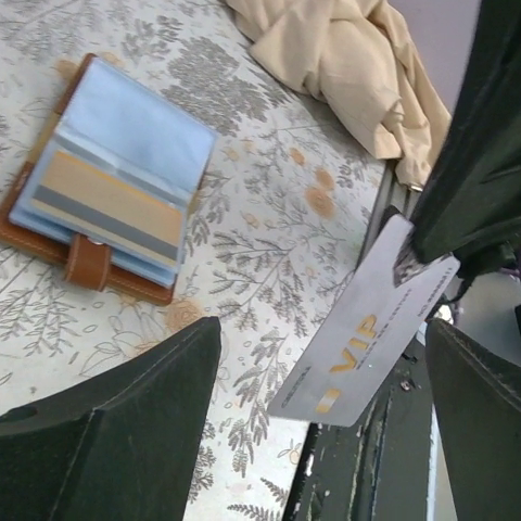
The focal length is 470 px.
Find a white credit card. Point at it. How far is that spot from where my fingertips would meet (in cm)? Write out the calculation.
Where the fingertips would meet: pixel (323, 324), depth ≈ 14.9 cm
White credit card: pixel (377, 315), depth ≈ 18.0 cm
Forward = object depth − fingertip depth = 18.0 − 14.9 = 3.1 cm
Right of the fingertips ≈ 2.0 cm
Down from the fingertips ≈ 0.0 cm
Straight-line distance = √(forward² + right² + down²) = √(3.1² + 2.0² + 0.0²) = 3.7 cm
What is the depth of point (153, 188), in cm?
31.4
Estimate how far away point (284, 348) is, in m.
0.35
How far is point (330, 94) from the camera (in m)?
0.54
